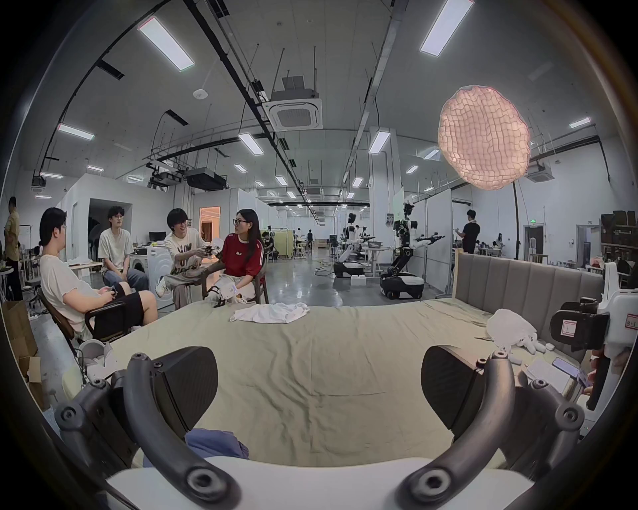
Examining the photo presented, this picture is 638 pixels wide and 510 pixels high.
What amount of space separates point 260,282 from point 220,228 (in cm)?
627.2

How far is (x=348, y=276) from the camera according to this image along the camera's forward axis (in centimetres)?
426.7

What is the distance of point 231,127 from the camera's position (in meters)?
5.005

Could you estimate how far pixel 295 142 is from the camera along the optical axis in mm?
6627

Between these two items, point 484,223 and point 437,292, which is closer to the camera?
point 437,292

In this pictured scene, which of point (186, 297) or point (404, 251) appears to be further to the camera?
point (404, 251)

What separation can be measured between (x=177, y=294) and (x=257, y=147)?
4.322m

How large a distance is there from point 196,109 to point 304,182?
5.409 meters

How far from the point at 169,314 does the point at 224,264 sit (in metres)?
0.862

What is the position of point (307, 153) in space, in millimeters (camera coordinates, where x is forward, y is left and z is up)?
(7086, 480, 4235)

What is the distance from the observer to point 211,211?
22.588ft

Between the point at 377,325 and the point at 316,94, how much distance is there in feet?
11.865

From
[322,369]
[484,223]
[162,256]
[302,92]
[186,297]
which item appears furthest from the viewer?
[484,223]

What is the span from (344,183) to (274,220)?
338.0cm

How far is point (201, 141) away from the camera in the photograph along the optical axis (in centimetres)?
540.6

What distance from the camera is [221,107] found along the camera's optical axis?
4.055 metres

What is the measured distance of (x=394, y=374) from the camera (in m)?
0.509

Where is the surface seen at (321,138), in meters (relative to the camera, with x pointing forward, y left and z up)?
(6.339, -0.091, 4.468)

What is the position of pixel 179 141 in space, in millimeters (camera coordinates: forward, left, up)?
(5154, 5482, 4498)

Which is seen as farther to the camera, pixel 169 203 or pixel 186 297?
pixel 169 203

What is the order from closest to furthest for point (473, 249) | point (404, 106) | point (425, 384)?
point (425, 384), point (473, 249), point (404, 106)

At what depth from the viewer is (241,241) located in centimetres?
150.1

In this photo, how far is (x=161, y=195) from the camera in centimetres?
547.3
